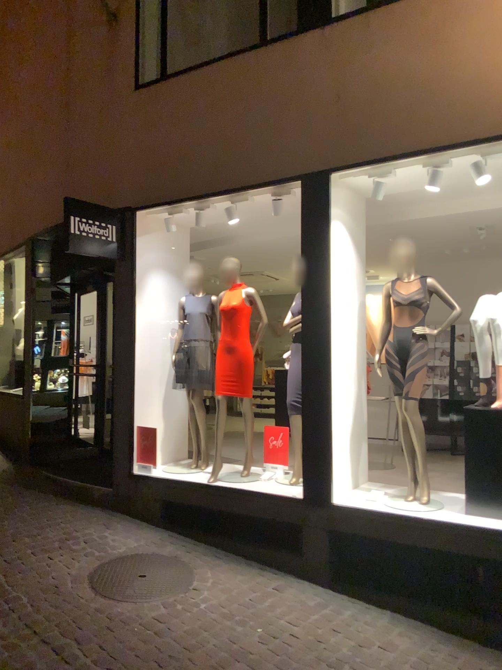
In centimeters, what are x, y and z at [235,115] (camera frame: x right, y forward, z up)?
(-12, 448, 171)

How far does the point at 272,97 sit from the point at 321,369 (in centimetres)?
213

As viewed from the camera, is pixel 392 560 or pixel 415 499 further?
pixel 415 499

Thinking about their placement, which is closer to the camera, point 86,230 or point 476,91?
point 476,91

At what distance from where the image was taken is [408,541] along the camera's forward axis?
360 cm

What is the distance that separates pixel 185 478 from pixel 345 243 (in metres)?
2.30

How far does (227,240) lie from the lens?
495 cm

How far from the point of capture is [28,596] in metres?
3.37

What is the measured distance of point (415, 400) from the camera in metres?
3.98

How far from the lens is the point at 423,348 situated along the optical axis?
3959 millimetres

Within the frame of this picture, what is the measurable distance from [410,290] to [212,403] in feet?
6.18

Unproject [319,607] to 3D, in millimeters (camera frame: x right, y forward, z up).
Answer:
(437, 3512, -1766)

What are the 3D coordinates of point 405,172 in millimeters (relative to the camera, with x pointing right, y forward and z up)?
(1100, 3932, 1096)

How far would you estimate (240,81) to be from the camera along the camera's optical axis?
14.6 feet

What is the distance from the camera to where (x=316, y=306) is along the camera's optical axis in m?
4.24

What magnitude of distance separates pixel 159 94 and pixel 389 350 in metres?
2.98

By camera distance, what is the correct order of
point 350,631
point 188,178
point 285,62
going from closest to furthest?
point 350,631 < point 285,62 < point 188,178

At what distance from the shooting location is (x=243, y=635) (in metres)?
3.14

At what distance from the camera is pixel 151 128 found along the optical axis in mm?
4906

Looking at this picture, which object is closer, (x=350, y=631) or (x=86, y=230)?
(x=350, y=631)

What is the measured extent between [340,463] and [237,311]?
151 centimetres

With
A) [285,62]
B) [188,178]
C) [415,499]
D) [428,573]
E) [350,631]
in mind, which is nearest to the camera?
[350,631]

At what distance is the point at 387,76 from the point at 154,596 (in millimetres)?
3755
